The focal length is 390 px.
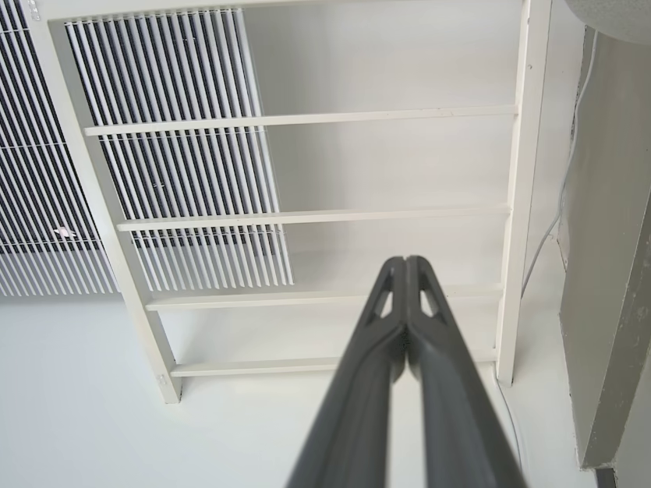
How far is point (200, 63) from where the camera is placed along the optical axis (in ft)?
2.391

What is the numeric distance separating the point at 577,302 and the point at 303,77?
2.386 ft

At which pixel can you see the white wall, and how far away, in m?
[12, 440], 1.020 m

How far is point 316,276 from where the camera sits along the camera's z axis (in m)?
0.937

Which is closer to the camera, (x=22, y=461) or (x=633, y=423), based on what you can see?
(x=633, y=423)

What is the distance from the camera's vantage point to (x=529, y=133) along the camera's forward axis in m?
0.638

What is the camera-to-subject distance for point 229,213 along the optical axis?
824 millimetres

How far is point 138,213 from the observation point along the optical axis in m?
0.851

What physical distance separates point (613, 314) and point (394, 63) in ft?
2.166

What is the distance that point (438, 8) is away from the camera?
68.3cm

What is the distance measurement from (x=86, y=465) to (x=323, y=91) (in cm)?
101.0

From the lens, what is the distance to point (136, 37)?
716mm

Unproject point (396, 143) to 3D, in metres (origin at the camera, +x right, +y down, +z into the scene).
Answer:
(0.148, -0.210, 0.784)

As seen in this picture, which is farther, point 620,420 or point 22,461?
point 22,461

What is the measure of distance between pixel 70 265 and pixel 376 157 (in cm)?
82.9

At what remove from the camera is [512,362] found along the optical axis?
2.910 feet

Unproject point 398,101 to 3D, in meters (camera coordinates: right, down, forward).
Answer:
(0.149, -0.291, 0.763)
